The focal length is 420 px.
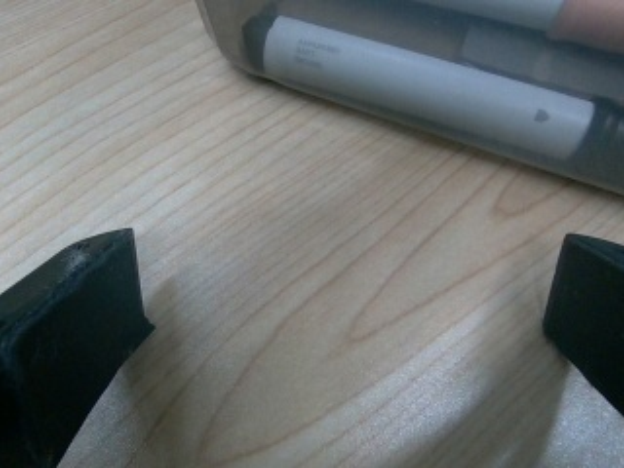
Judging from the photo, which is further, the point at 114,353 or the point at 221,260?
the point at 221,260

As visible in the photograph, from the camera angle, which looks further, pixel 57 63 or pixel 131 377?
pixel 57 63

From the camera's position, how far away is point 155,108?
0.123 m

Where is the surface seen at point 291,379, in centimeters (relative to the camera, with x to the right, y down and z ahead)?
(-0.5, 3.2, 9.2)

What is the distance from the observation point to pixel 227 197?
0.111m

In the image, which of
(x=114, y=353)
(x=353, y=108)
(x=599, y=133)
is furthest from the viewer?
(x=353, y=108)

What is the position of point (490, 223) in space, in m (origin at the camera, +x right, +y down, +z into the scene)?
(0.046, -0.003, 0.109)

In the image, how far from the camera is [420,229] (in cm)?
10.8

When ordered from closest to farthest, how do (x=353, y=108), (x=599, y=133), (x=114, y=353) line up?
1. (x=114, y=353)
2. (x=599, y=133)
3. (x=353, y=108)

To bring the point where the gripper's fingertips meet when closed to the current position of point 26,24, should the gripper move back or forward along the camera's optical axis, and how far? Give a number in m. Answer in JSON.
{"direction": "forward", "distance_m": 0.023}

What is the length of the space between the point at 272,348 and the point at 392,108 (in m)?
0.068

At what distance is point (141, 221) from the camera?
4.23 inches

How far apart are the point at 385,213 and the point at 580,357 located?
5.2 cm

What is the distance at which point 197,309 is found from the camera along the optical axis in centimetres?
9.8

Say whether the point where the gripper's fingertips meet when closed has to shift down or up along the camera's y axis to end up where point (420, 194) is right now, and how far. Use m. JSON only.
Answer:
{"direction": "up", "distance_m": 0.018}

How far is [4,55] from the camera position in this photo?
13.0cm

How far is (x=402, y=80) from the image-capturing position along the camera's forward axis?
10.6 centimetres

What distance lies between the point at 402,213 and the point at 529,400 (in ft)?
0.167

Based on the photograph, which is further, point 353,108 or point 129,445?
point 353,108

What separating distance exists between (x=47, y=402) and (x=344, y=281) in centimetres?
6.4

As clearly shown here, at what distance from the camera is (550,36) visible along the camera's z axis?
9.1cm

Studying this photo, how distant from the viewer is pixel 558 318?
8.3 cm

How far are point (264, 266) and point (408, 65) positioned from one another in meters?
0.061

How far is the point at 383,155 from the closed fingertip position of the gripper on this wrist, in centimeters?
3.2

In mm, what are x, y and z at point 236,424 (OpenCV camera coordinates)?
(-16, 40, 88)

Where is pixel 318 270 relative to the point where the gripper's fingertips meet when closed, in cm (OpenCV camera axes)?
(-0.6, 0.1, -1.1)
